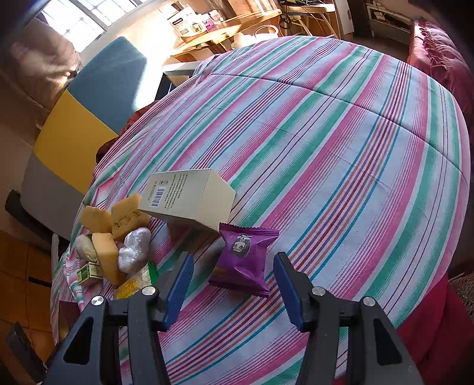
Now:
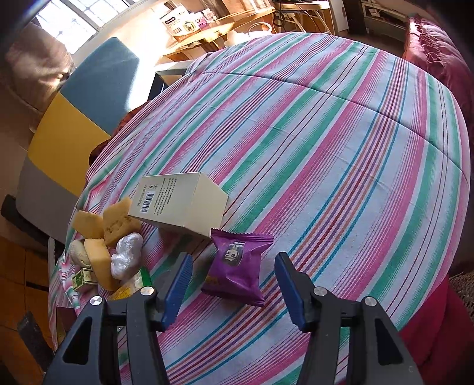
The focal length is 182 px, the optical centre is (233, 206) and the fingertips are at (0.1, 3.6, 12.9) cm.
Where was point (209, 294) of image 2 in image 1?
[216, 286]
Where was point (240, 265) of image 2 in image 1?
[248, 257]
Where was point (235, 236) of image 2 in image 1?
[242, 229]
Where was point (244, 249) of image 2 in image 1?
[251, 242]
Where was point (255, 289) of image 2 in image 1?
[261, 281]
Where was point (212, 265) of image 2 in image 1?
[220, 257]
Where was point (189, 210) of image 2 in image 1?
[199, 205]
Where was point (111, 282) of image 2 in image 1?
[117, 276]
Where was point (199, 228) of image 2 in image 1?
[208, 222]
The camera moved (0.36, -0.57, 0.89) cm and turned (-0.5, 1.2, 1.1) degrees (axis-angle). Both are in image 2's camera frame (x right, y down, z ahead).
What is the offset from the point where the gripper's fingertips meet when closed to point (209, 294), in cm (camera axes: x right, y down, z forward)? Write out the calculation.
In image 1: (216, 286)
Lens distortion: too large to triangulate
Depth by eye ≈ 14.1 cm
Right of the camera ≈ -2.0 cm
Down from the camera ≈ 7.4 cm
Offset = (right, down, depth) - fingertips = (-2.0, 7.4, 14.1) - (0.1, 3.6, 12.9) = (-2.1, 3.8, 1.2) cm
Between the fingers? no
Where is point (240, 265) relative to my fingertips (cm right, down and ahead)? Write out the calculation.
In image 1: (248, 257)
Lens distortion: too large to triangulate
Depth by eye ≈ 13.1 cm
Right of the camera ≈ 0.6 cm
Down from the camera ≈ 4.4 cm
Offset = (right, down, depth) - fingertips = (0.6, 4.4, 13.1) - (0.1, 3.6, 12.9) = (0.5, 0.8, 0.2) cm
Between the fingers? yes
